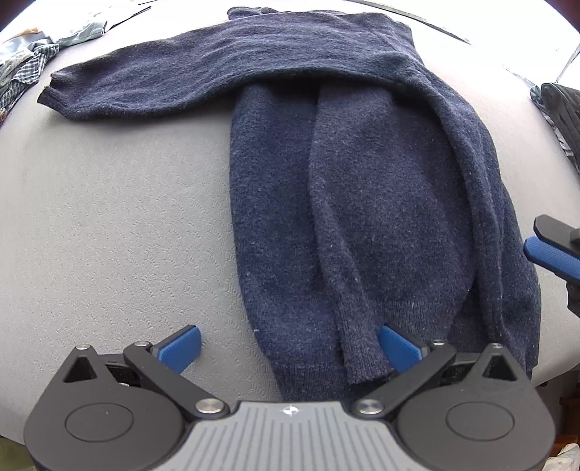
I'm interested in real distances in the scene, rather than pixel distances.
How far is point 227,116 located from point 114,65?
19.5 centimetres

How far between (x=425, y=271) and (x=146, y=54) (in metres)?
0.36

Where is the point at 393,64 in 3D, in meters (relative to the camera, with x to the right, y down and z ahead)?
(0.096, -0.185, 0.186)

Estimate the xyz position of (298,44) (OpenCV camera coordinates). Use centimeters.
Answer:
(0.9, -21.0, 19.5)

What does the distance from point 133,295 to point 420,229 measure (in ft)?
0.61

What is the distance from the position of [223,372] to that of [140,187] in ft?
0.46

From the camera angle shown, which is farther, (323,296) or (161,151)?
(161,151)

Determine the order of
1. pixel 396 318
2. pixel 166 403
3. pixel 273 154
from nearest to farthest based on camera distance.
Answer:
pixel 166 403
pixel 396 318
pixel 273 154

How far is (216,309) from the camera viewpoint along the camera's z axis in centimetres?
15.4

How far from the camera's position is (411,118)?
187 mm

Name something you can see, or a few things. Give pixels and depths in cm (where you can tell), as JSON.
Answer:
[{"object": "dark garment", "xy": [562, 109]}, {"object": "navy sweater", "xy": [363, 203], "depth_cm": 15.7}]

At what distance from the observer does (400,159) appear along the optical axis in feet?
0.56

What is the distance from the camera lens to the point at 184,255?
16.1 cm

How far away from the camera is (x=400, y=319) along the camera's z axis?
14.7 centimetres

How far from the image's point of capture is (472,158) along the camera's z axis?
15.4 cm

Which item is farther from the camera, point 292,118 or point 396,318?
point 292,118

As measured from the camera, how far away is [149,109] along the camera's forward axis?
181mm

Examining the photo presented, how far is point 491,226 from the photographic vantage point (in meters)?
0.15
